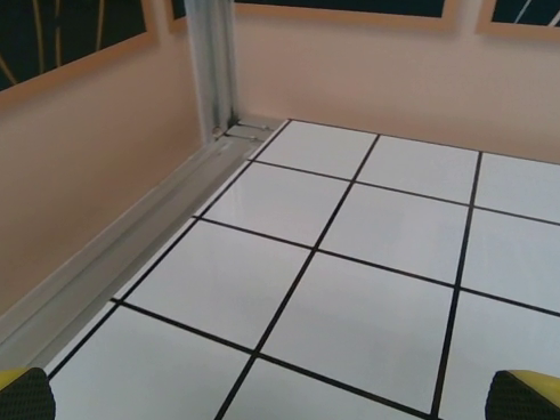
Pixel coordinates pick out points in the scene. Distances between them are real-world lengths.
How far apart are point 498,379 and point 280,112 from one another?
473mm

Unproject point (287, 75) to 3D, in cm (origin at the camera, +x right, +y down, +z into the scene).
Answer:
(0.9, -14.9, 50.9)

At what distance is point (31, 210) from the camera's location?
0.339 m

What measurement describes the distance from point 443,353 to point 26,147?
316 mm

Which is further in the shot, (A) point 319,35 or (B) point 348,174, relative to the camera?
(A) point 319,35

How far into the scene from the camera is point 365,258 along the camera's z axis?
12.80 inches

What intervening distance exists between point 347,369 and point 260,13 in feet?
1.254

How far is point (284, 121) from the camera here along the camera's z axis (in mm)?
521

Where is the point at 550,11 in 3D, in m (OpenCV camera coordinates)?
(0.223, -0.163, 0.383)

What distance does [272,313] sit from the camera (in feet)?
0.932

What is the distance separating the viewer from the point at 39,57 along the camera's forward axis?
12.78 inches

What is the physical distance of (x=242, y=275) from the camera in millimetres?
312

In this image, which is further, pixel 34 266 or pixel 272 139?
pixel 272 139

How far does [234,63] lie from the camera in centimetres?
52.2

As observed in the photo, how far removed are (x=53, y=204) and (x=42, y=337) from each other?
12.1 cm

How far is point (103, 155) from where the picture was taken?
399 millimetres

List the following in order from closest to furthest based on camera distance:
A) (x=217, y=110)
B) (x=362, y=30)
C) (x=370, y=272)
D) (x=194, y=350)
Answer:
1. (x=194, y=350)
2. (x=370, y=272)
3. (x=362, y=30)
4. (x=217, y=110)

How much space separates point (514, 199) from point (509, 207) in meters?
0.014

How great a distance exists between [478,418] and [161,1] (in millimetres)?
427

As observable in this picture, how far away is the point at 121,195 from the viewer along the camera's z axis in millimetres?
428

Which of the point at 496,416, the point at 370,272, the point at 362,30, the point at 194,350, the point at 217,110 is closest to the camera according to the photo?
the point at 496,416

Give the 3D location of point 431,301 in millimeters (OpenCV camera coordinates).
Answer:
(97, 59, 290)

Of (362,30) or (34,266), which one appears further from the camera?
(362,30)
